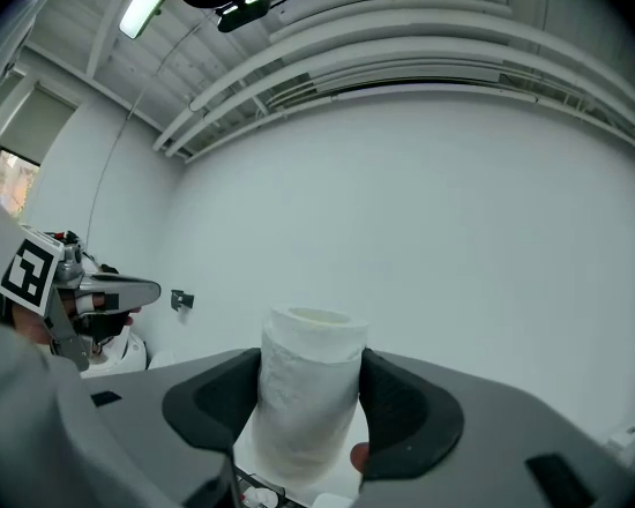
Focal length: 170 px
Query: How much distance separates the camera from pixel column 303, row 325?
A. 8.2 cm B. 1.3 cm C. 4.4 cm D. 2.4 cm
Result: A
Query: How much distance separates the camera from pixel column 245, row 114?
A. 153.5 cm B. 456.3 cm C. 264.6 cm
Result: A
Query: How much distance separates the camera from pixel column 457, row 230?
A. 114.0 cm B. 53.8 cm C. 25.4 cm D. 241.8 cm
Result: B
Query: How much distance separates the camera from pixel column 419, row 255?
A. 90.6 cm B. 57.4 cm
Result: B
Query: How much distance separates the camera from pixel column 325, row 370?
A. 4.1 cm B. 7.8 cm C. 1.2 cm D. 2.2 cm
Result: B
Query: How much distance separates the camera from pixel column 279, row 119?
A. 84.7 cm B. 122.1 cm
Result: B
